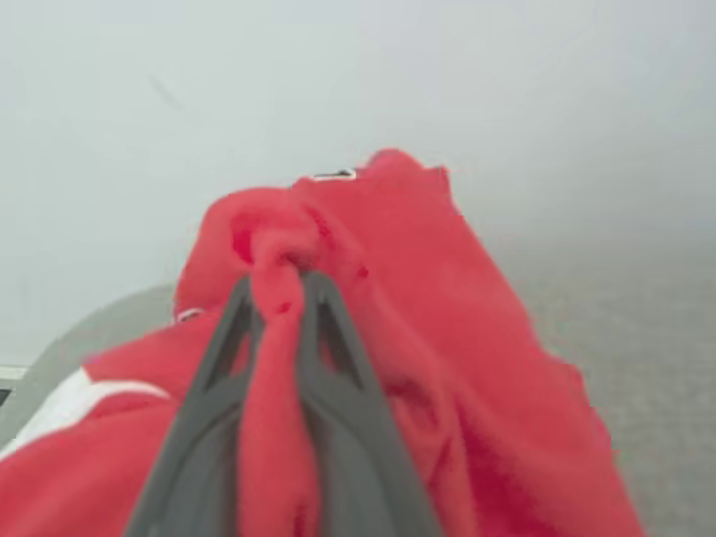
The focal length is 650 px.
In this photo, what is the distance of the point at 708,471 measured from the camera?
8.34 inches

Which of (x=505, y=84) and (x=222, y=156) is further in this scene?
(x=222, y=156)

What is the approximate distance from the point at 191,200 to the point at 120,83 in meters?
0.09

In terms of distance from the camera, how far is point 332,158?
38.1 centimetres

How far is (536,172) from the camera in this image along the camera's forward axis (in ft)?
1.23

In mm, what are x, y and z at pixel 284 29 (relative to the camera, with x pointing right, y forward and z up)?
(-38, 338, 126)

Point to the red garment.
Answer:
[484,460]

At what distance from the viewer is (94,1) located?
0.34m

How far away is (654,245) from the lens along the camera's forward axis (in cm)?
39.8

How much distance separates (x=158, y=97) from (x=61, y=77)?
61mm

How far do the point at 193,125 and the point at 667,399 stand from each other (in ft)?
0.92

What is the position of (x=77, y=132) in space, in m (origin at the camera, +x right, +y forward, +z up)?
(-0.176, 0.388, 0.086)

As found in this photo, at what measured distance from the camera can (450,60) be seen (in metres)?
0.34

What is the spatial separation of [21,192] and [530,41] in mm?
335

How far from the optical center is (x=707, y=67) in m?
0.33

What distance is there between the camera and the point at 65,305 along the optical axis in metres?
0.49

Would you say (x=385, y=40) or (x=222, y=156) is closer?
(x=385, y=40)
